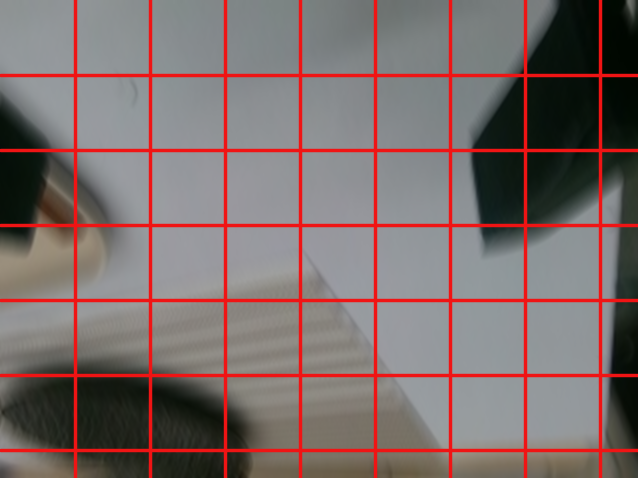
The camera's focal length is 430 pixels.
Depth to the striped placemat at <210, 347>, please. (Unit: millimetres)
roughly 274 mm
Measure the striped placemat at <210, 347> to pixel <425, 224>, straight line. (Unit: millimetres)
roughly 163 mm
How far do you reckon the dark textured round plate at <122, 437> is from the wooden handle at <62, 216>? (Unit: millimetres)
roughly 291 mm
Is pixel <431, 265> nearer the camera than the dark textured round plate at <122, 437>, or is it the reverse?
pixel <431, 265>
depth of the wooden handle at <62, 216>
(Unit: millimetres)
roughly 178 mm
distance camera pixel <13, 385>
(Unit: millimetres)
roughly 352 mm
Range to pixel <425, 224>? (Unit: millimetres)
roughly 185 mm
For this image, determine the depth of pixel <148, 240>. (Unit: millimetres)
roughly 206 mm
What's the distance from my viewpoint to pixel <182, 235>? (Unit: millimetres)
roughly 203 mm
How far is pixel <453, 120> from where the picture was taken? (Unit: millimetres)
roughly 150 mm
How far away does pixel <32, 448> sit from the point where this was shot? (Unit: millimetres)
roughly 489 mm
